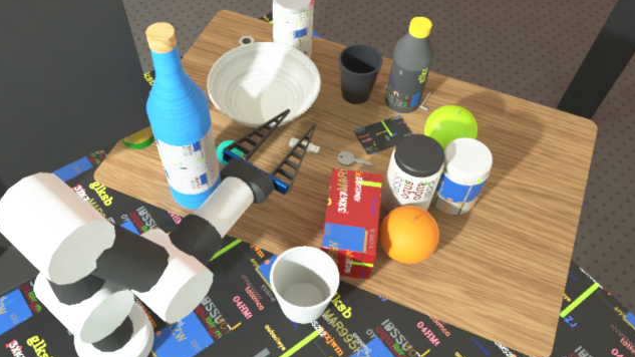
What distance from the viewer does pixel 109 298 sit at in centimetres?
57.9

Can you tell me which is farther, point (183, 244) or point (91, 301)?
point (183, 244)

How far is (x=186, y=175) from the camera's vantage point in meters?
0.778

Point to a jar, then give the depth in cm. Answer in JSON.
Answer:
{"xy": [461, 175], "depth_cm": 78.4}

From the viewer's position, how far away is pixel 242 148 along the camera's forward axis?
0.745m

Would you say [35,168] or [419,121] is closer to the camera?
[35,168]

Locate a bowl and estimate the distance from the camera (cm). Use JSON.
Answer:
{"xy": [263, 83], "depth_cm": 99.0}

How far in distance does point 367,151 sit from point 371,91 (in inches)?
4.53

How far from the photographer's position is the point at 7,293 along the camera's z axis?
29.73 inches

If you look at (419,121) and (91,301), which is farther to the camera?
(419,121)

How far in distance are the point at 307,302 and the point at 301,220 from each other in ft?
0.425

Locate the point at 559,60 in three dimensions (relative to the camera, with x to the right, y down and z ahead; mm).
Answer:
(928, -453, 2311)

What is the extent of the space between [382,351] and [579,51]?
198.8 centimetres

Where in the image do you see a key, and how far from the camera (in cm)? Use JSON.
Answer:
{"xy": [349, 159], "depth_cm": 90.6}

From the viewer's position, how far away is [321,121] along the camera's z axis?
0.953 metres

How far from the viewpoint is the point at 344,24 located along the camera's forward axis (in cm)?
238.7

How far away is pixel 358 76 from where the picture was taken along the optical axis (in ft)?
2.990

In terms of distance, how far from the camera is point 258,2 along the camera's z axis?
244.6 centimetres

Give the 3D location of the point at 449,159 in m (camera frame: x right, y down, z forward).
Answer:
(0.177, -0.025, 0.791)

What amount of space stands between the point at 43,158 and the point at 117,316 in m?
0.257

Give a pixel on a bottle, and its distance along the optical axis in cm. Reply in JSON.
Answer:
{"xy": [181, 123], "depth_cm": 69.4}
